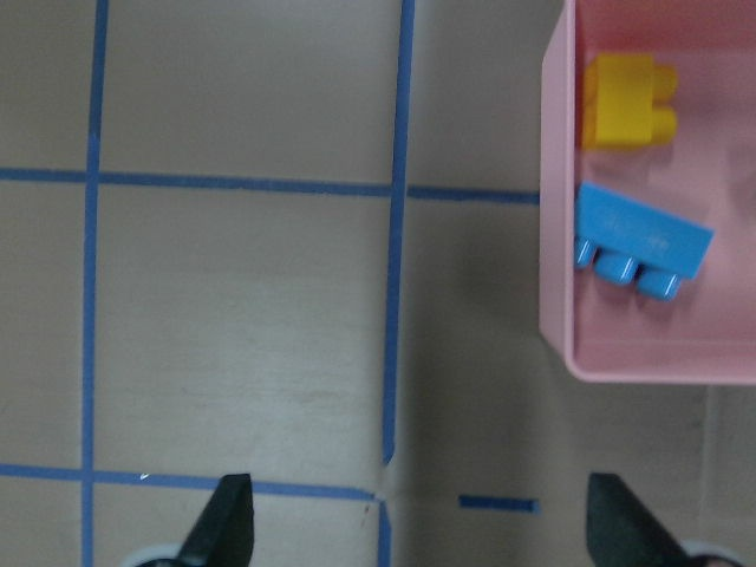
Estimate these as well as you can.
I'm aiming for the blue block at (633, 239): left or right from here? right
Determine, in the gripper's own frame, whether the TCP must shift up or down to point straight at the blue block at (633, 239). Move the gripper up.
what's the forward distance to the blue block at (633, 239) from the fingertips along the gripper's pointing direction 25 centimeters from the fingertips.
